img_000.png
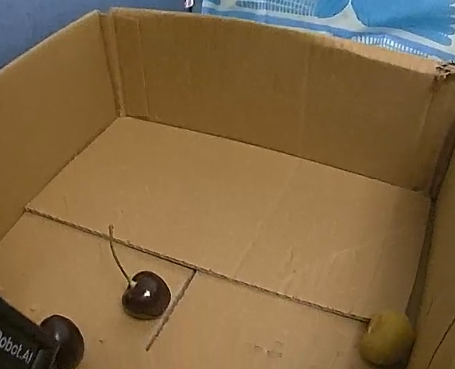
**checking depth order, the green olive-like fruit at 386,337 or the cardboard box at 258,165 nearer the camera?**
the green olive-like fruit

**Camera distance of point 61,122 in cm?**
36.6 cm

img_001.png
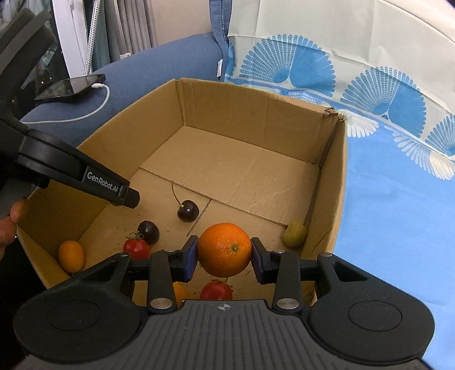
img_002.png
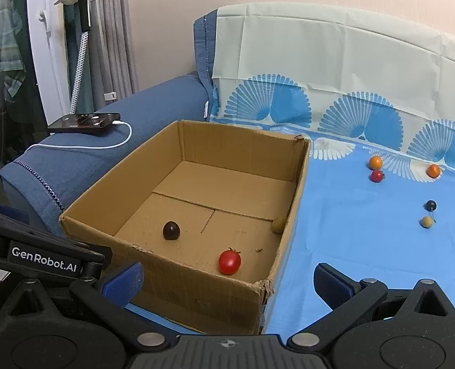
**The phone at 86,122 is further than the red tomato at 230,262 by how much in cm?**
12.2 cm

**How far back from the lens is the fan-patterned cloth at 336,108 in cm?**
70.6 cm

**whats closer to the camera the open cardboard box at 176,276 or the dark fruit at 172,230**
the open cardboard box

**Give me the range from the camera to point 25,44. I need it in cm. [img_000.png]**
37.6 cm

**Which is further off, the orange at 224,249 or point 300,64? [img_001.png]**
point 300,64

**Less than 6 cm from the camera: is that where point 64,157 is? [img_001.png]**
nope

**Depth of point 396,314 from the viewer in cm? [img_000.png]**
24.7 cm

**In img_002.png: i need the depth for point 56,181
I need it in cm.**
35.0 cm

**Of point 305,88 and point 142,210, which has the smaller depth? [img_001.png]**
point 142,210

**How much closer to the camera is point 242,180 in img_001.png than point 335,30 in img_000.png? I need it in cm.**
31.4 cm

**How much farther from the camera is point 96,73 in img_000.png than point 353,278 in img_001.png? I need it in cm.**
32.2 cm

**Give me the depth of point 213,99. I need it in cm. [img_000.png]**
39.0 cm

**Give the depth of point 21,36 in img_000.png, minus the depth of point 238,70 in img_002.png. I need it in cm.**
-38.8 cm

